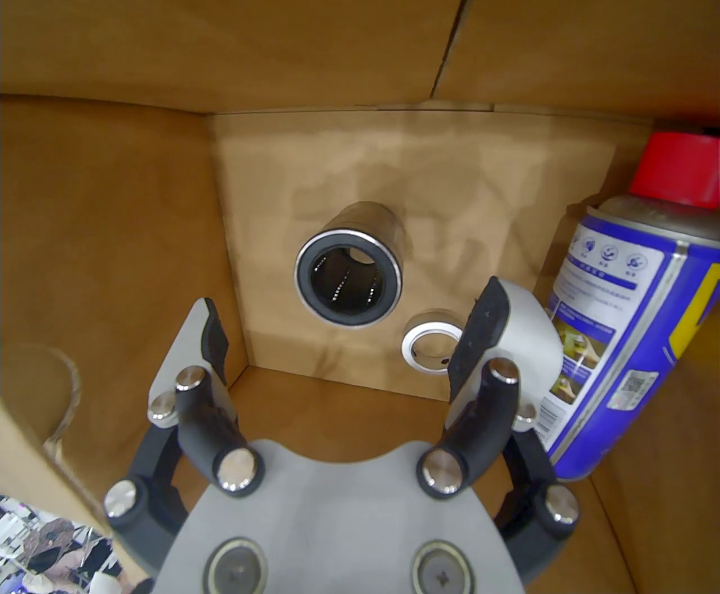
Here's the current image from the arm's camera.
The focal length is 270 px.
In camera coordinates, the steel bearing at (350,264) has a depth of 17.9 centimeters.
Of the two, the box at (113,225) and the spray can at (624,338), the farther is the box.
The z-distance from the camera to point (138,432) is 15.9 centimeters.
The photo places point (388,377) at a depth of 23.6 centimeters.
